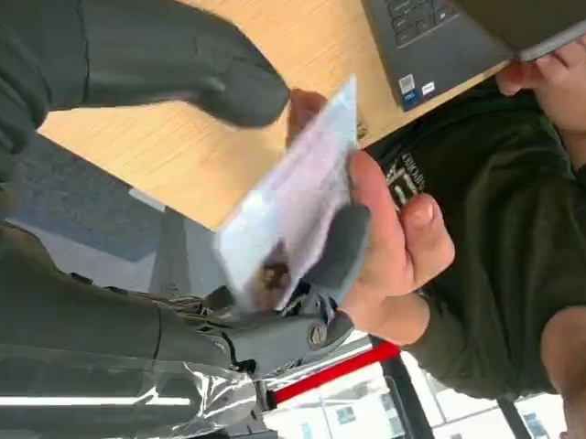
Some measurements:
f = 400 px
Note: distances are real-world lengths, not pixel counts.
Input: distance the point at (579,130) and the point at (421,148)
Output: ~25.0 cm
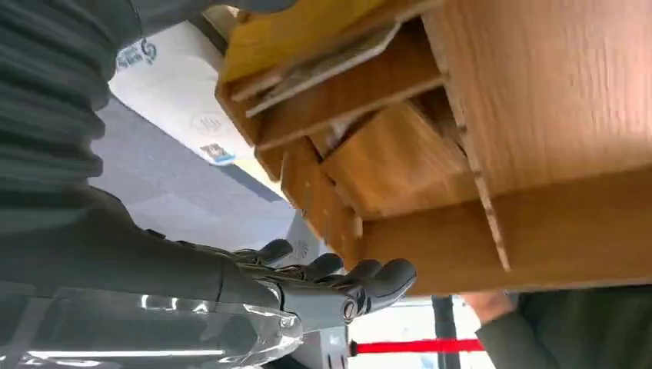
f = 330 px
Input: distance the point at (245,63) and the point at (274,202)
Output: ~194.8 cm
